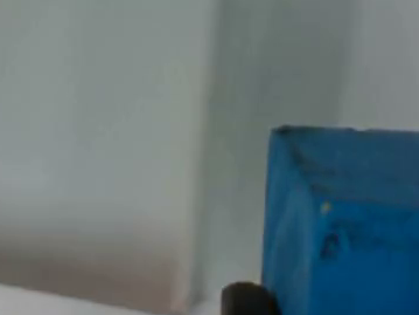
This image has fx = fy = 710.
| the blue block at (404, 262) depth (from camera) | 87 millimeters |
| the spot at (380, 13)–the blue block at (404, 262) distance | 269 millimeters |
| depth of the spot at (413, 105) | 328 millimeters |
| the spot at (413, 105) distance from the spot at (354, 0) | 57 millimeters |
